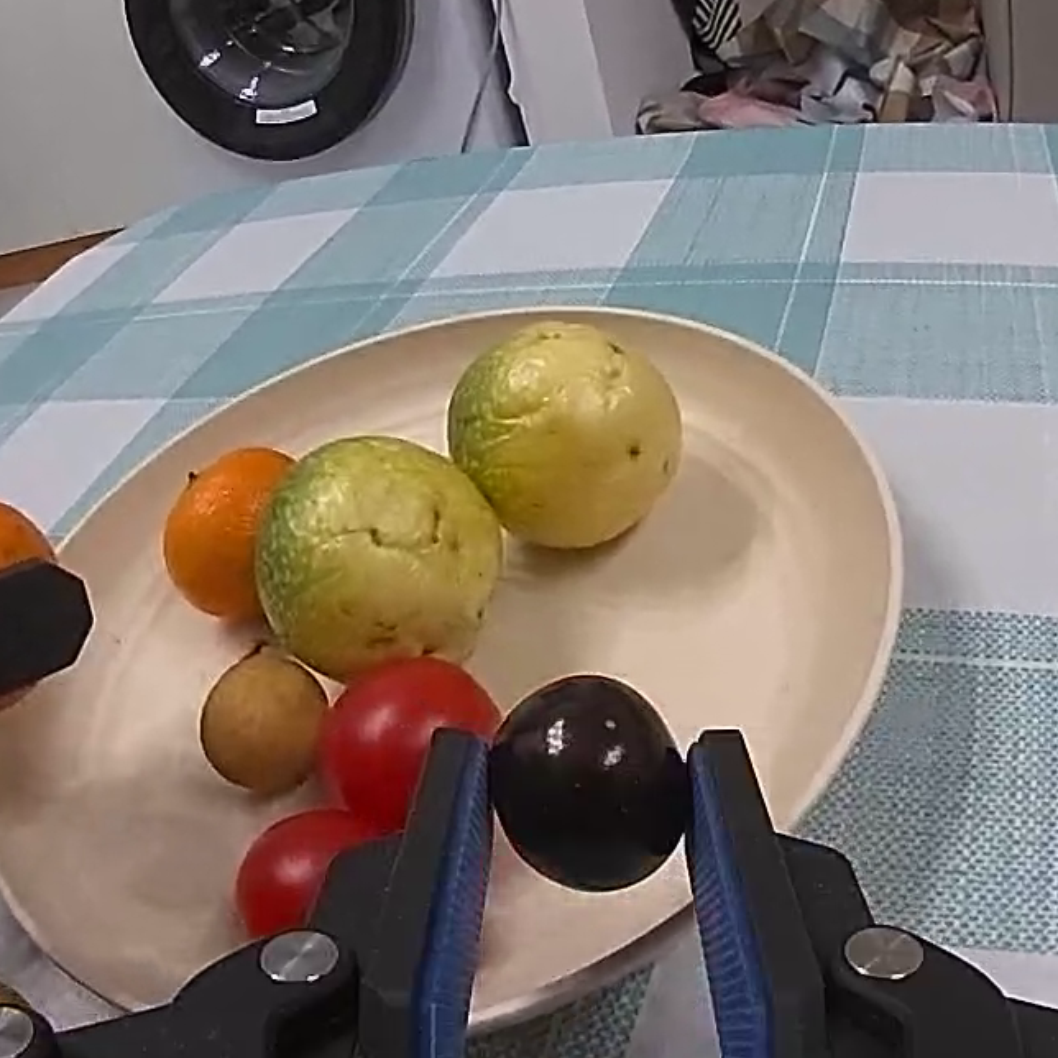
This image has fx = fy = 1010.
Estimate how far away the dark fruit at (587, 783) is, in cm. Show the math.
Actual size: about 2.8 cm
Edge pixels: (533, 691), (644, 880)
Apparent size = sqrt((644 - 533)^2 + (880 - 691)^2) = 219 px
Distance = focal length * actual size / apparent size = 1010 * 2.8 / 219 = 12.9 cm
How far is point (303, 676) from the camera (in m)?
0.195
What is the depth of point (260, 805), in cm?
19.5
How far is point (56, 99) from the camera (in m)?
1.636
